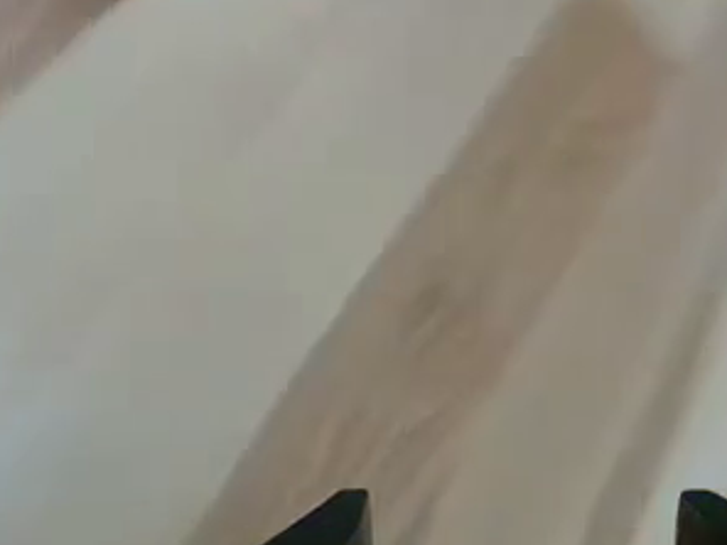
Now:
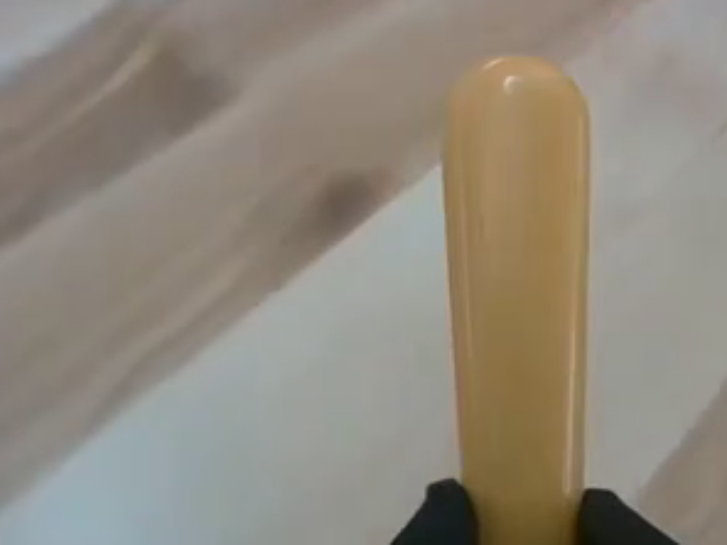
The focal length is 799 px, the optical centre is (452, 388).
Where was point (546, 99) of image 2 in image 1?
out of view
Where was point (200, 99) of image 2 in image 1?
out of view
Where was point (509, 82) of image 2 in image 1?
out of view
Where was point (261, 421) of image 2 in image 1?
[87, 170]
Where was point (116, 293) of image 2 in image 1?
out of view
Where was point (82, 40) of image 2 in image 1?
out of view
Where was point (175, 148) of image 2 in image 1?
out of view
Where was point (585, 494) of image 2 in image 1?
on the gripper
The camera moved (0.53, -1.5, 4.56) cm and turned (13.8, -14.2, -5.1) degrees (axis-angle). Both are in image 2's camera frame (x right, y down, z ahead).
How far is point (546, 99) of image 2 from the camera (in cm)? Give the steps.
In image 1: out of view, so can't triangulate
Depth by eye ≈ 9.1 cm
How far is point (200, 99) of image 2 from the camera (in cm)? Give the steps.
In image 1: out of view, so can't triangulate
Depth by eye ≈ 18.8 cm
